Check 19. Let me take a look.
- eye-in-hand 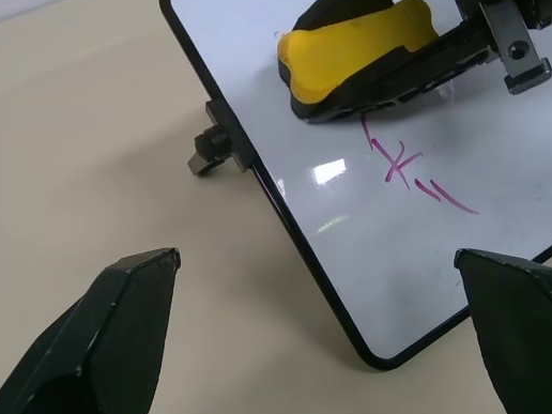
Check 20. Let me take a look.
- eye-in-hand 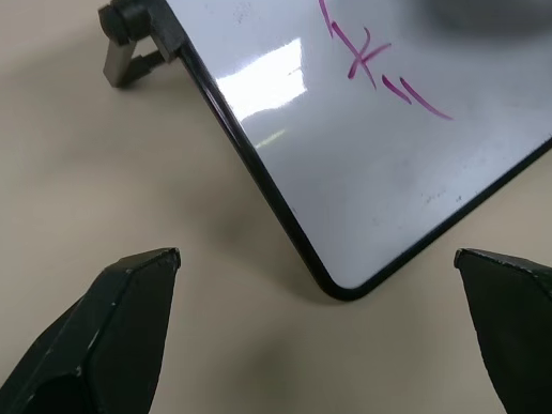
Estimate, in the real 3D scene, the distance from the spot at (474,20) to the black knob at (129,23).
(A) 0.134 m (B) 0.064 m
(A) 0.134 m
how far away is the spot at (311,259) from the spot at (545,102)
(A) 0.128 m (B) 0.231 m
(A) 0.128 m
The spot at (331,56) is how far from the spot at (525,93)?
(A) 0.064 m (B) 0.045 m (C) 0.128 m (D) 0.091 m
(D) 0.091 m
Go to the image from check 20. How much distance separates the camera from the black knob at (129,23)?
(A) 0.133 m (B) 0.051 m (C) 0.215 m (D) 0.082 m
(A) 0.133 m
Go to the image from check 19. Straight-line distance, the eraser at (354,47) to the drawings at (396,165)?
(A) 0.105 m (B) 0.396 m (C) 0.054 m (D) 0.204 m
(C) 0.054 m
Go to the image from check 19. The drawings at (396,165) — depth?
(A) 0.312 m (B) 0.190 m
(B) 0.190 m
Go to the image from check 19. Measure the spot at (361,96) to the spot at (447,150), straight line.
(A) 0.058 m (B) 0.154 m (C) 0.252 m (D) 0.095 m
(A) 0.058 m
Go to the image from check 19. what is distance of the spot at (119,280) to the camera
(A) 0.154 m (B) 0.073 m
(B) 0.073 m
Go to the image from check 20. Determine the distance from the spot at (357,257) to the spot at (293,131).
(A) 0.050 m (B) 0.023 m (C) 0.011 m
(A) 0.050 m
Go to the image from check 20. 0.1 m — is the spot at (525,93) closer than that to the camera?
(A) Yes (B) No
(B) No
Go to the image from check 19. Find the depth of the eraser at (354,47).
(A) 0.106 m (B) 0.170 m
(B) 0.170 m
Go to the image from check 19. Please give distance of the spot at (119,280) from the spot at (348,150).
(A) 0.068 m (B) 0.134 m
(B) 0.134 m
